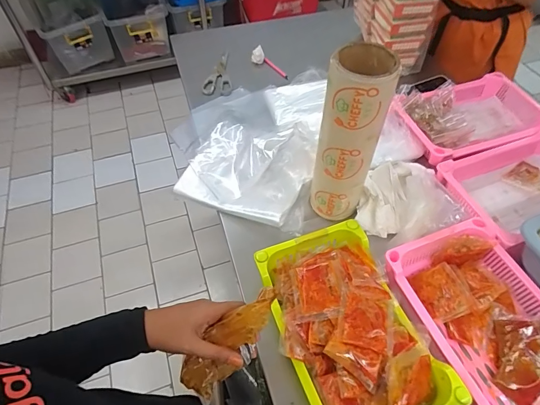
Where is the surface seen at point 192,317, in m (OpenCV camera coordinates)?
(-0.089, 0.133, 0.414)

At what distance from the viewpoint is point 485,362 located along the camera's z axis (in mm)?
537

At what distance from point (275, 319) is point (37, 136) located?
71.33 inches

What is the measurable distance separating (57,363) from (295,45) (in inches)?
40.91

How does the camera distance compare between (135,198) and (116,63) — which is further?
(116,63)

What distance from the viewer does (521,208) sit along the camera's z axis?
2.285 feet

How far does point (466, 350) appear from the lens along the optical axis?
55.0cm

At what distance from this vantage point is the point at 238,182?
726 mm

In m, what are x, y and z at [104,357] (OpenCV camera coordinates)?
(-0.191, 0.179, 0.415)

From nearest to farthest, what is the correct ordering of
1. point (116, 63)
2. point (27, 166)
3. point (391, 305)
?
1. point (391, 305)
2. point (27, 166)
3. point (116, 63)

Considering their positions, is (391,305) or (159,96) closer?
(391,305)

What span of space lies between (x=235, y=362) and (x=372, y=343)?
200mm

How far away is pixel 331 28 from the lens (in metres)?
1.080

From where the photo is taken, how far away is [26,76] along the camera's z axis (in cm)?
198.1

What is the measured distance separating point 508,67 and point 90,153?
1.743m

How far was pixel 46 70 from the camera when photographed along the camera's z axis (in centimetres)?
188.7

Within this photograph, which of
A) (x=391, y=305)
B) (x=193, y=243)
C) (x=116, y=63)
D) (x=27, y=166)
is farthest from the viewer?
(x=116, y=63)

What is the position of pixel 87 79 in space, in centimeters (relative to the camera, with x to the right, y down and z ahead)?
(-95.5, -64.6, 188.0)

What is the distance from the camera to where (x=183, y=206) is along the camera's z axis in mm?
1595

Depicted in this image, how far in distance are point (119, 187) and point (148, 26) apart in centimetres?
83.6

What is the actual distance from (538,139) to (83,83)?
1.967 metres

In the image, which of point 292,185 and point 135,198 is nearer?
point 292,185

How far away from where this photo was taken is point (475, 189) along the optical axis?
0.725m
